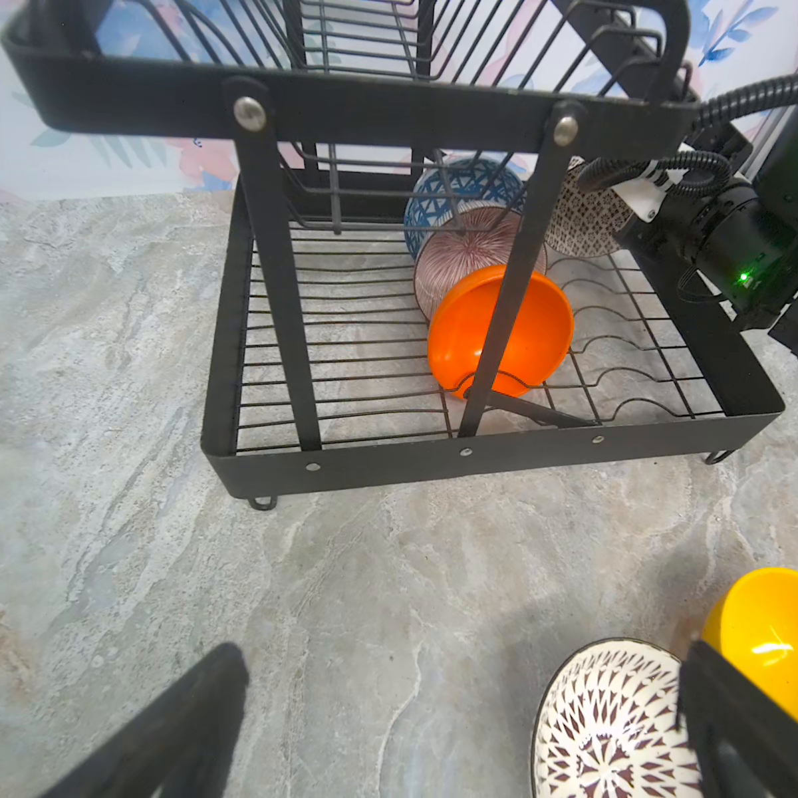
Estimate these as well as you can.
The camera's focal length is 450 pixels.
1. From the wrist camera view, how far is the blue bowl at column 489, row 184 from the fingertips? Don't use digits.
Thirty-five centimetres.
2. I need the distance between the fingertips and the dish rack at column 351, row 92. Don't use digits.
Fourteen centimetres.
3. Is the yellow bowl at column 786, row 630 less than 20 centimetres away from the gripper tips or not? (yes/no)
No.
